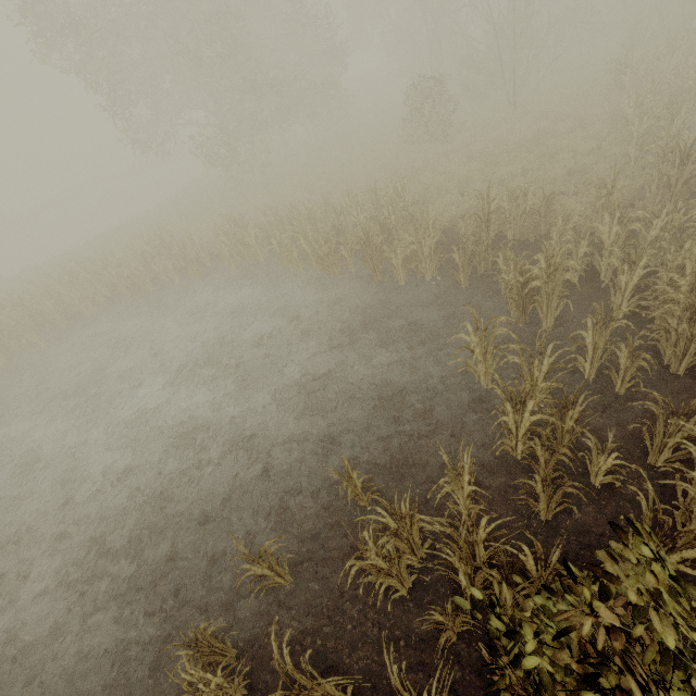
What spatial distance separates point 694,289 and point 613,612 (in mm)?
5623

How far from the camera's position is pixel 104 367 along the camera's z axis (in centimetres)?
1227

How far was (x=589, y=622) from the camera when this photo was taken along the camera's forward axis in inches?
78.2

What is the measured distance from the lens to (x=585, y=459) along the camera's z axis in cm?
542

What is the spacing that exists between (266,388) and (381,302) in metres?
4.00

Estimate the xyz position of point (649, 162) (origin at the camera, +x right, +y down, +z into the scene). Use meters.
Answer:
(9.25, -5.68, 10.66)

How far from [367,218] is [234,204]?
13.6 m

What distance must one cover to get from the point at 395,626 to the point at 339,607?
2.71 ft

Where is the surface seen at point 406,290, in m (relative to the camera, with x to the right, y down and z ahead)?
(1.69, -1.65, 10.09)

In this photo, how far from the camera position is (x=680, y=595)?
2.00m

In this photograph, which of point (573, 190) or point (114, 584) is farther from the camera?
point (573, 190)

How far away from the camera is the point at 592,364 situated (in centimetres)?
616

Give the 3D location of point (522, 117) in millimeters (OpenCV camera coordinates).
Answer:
(8440, -11122, 16828)

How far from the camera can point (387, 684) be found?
13.9 feet

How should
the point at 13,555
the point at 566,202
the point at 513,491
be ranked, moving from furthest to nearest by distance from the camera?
the point at 566,202 → the point at 13,555 → the point at 513,491

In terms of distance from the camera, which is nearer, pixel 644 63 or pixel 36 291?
pixel 644 63

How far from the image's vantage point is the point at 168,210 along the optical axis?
81.3ft

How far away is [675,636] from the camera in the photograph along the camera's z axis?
5.84ft

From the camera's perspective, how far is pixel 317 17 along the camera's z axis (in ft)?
73.2

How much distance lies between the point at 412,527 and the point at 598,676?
7.55ft

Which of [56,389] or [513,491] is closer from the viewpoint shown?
[513,491]

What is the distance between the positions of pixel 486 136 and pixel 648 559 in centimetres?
1882

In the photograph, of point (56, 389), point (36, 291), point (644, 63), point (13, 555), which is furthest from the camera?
point (36, 291)
